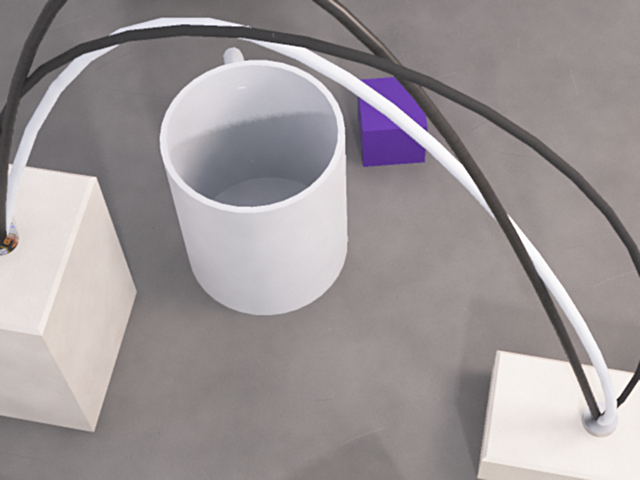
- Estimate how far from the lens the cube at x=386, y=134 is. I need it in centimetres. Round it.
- Relative to the camera, the cube at x=386, y=134 sits at a depth of 68 centimeters.
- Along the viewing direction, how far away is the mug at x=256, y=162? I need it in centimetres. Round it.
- The z-distance from the camera to the mug at x=256, y=162 is 69 centimeters.
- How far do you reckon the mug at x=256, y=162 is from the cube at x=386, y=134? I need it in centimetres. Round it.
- The actual distance between the mug at x=256, y=162 and the cube at x=386, y=134 is close to 8 centimeters.
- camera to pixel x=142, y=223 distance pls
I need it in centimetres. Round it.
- The distance between the lens and pixel x=142, y=223 is 70 centimeters.
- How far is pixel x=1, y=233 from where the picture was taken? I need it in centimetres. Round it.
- Pixel x=1, y=233 lies at roughly 54 centimeters from the camera.
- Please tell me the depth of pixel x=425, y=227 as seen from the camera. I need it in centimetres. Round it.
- Pixel x=425, y=227 appears at a camera distance of 69 centimeters.
